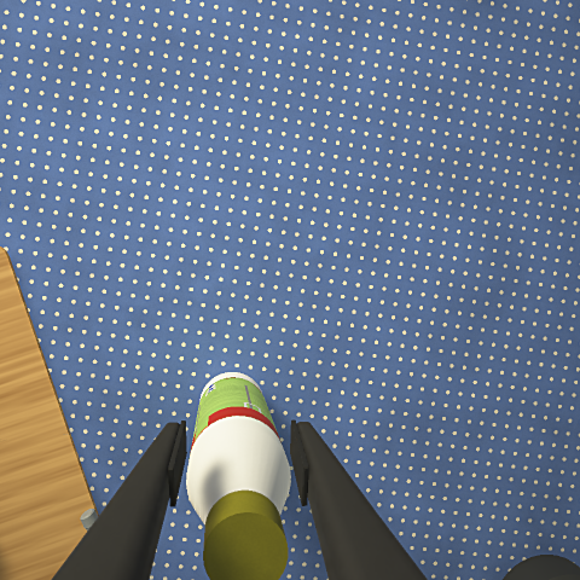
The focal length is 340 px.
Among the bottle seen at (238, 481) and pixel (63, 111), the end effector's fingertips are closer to the bottle seen at (238, 481).
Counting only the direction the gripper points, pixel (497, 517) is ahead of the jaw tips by 11.3 cm.
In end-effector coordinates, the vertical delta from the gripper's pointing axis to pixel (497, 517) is 15.6 cm down.
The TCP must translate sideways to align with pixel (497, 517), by 21.4 cm right.
